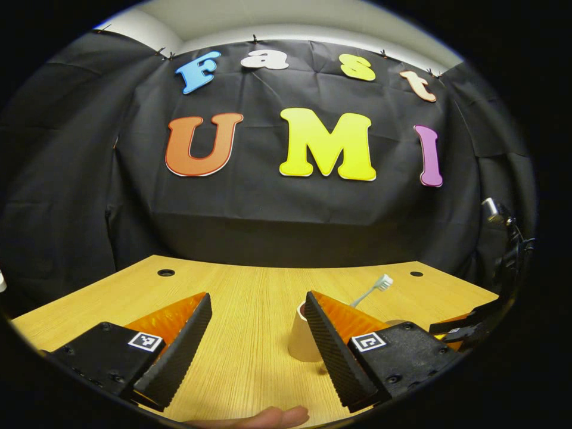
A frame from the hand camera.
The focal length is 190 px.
Depth reading at the cup at (303, 343)?
A: 11 centimeters B: 20 centimeters C: 37 centimeters
Answer:
B
pixel (161, 170) vs pixel (318, 301), which is further away
A: pixel (161, 170) B: pixel (318, 301)
Answer:
A
please estimate depth for pixel (378, 230)
A: 65 centimeters B: 123 centimeters C: 35 centimeters D: 231 centimeters
Answer:
A
Give me the depth of pixel (274, 258).
A: 35 centimeters B: 113 centimeters C: 63 centimeters
Answer:
C
Pixel (378, 230) to the cup at (303, 343), how far?
A: 57 centimeters B: 109 centimeters C: 30 centimeters
Answer:
A
Find the depth of pixel (308, 100).
A: 64 centimeters B: 15 centimeters C: 7 centimeters D: 31 centimeters
Answer:
A
How far away from the viewer does pixel (355, 101) sit?
A: 38 centimeters B: 66 centimeters
Answer:
B
